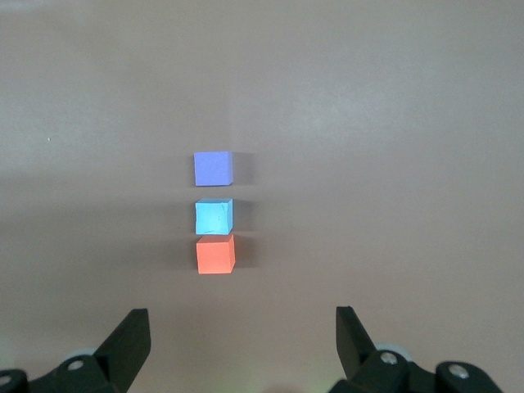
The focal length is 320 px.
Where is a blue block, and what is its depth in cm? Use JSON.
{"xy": [214, 212], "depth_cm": 57.7}
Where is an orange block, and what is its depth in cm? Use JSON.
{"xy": [215, 249], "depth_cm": 59.0}
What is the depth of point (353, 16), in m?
0.567
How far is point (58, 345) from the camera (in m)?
0.709
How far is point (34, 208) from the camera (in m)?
0.660
